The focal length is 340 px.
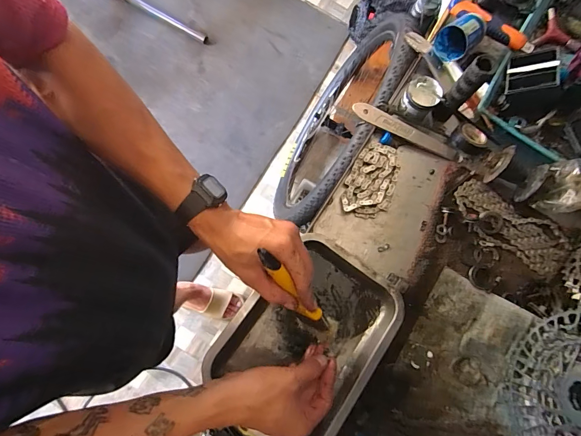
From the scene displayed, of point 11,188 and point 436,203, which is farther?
point 436,203

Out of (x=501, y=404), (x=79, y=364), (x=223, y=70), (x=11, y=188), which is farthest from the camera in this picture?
(x=223, y=70)

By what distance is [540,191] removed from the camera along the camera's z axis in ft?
1.702

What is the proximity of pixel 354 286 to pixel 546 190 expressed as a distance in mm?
322

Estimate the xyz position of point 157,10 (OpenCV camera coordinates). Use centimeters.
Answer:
(-63.0, -98.6, 162.9)

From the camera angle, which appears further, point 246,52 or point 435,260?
point 246,52

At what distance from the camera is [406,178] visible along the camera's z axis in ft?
1.844

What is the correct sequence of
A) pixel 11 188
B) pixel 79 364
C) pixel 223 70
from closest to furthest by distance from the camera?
1. pixel 11 188
2. pixel 79 364
3. pixel 223 70

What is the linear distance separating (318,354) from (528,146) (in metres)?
0.473

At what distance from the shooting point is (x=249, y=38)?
163.6 centimetres

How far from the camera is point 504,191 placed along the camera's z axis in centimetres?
56.4

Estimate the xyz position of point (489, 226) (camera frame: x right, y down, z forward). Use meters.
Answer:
(0.313, 0.013, 0.541)

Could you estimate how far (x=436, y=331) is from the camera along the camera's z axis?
505 millimetres

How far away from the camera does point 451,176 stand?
562 mm

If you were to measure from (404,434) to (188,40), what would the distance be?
173.6 centimetres

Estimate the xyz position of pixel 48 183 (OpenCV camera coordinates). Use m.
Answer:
(-0.214, -0.031, 0.304)

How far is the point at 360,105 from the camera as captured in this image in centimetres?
55.7

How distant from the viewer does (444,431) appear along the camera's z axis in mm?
473

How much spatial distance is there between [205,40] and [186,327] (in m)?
1.298

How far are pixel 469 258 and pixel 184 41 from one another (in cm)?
160.7

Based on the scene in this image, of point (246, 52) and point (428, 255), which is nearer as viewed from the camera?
point (428, 255)

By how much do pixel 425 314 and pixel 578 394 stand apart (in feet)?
0.600

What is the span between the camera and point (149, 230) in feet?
1.665
